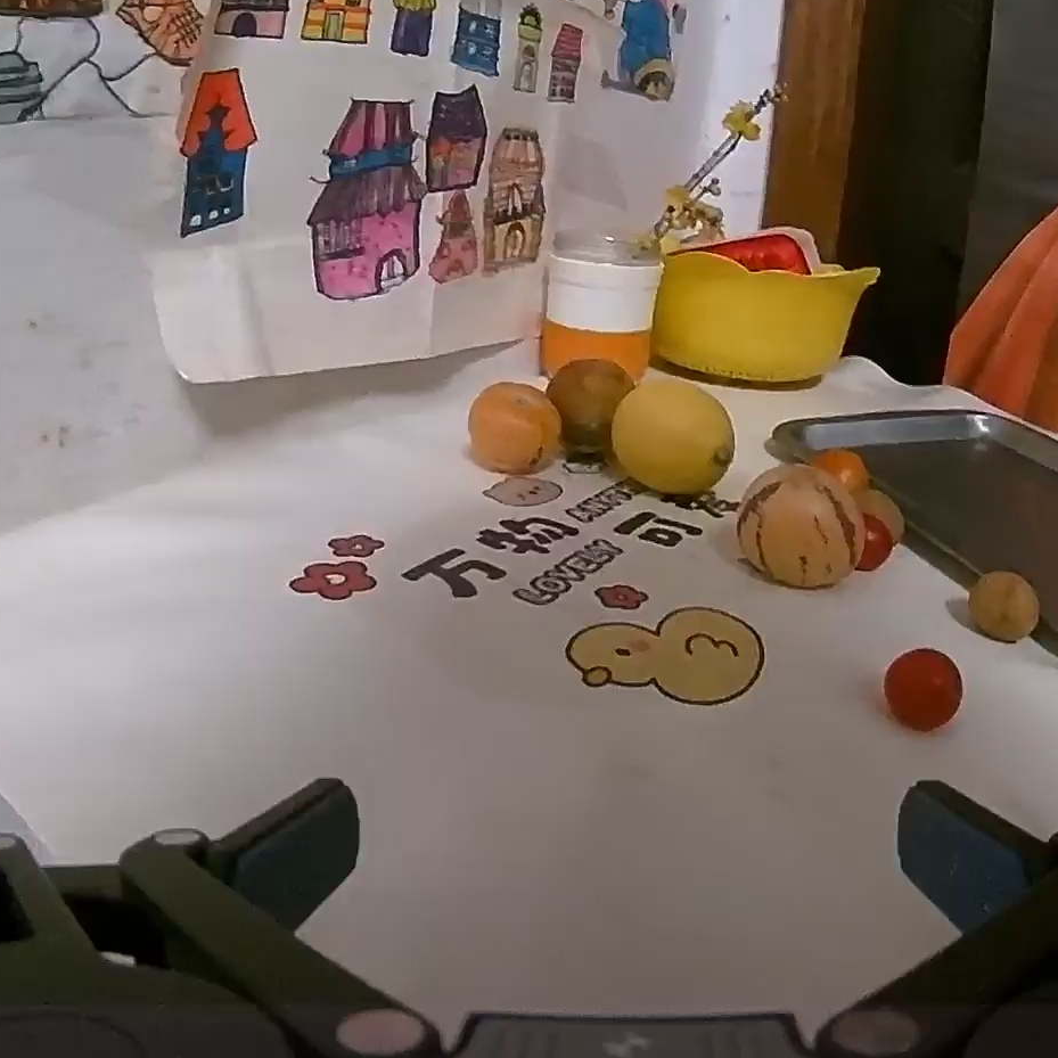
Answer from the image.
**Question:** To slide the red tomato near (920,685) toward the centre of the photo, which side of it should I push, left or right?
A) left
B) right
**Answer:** B) right

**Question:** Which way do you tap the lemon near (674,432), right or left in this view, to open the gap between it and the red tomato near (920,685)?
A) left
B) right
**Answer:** A) left

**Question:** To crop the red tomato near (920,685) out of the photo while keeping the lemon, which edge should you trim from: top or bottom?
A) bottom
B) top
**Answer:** A) bottom

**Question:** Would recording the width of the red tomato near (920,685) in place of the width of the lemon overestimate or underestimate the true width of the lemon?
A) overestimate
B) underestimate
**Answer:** B) underestimate

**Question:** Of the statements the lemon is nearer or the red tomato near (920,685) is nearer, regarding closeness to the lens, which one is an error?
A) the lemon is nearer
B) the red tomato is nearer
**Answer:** A) the lemon is nearer

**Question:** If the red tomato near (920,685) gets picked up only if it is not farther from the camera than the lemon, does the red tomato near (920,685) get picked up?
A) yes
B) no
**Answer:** A) yes

